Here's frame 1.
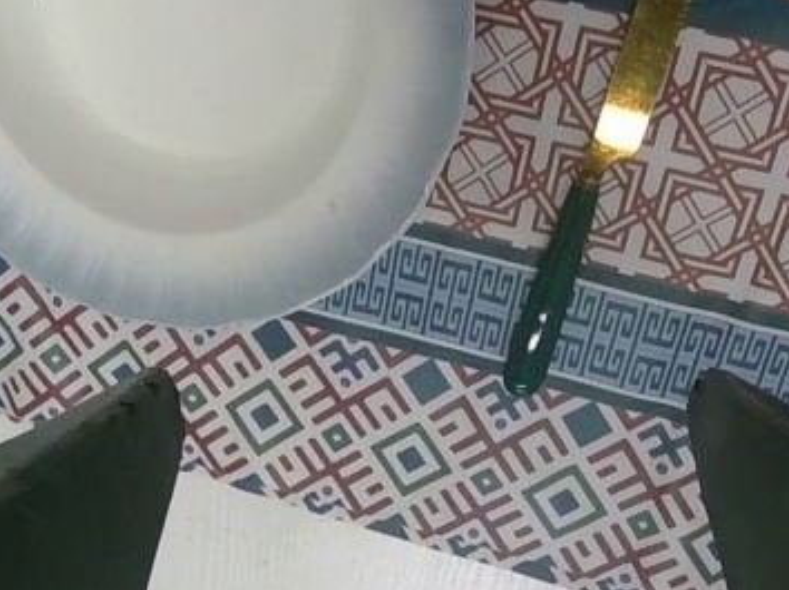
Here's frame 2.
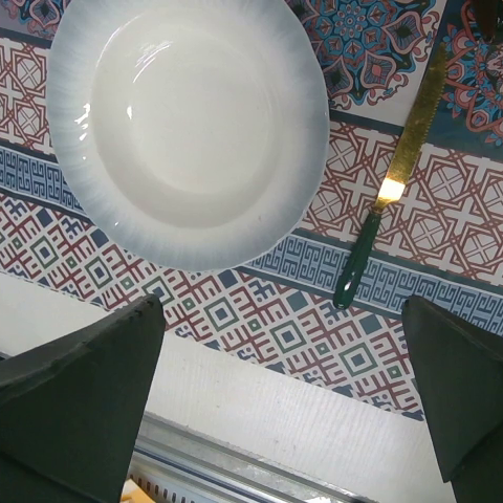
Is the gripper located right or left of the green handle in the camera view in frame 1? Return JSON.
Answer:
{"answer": "left"}
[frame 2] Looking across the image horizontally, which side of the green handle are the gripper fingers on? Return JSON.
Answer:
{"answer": "left"}
